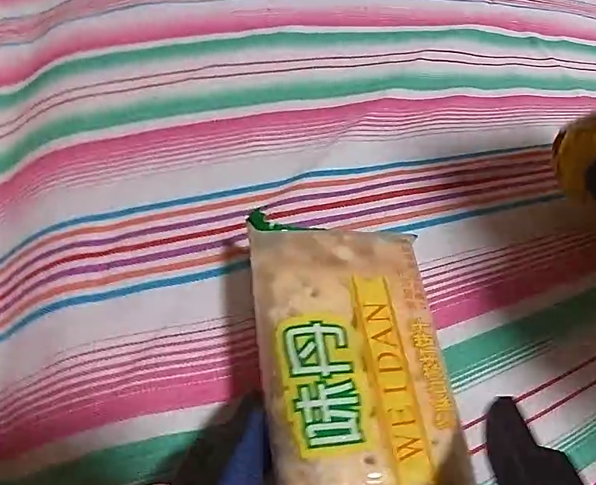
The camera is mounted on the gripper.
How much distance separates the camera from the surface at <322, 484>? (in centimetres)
10 cm
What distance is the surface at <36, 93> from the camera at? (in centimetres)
20 cm
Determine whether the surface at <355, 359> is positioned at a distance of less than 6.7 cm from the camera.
no
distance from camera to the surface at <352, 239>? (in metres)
0.14 m
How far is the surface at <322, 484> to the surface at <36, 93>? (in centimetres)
21 cm
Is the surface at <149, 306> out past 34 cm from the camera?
no
